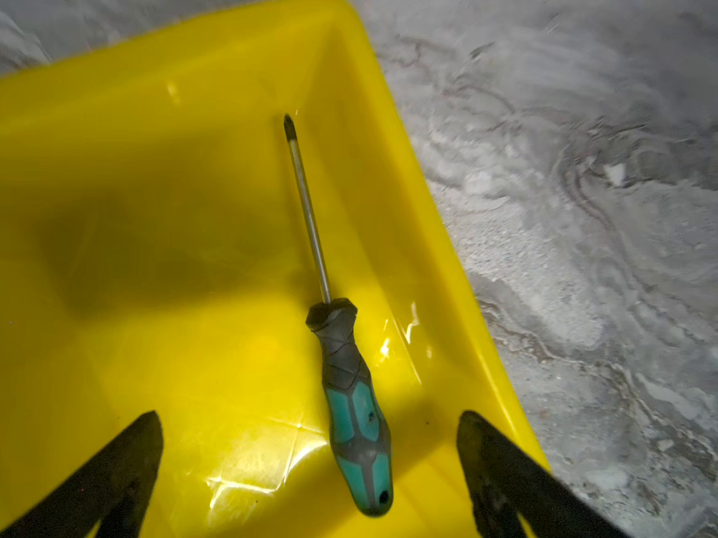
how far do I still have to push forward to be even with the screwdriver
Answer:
4.1cm.
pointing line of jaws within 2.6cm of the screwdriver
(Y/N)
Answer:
N.
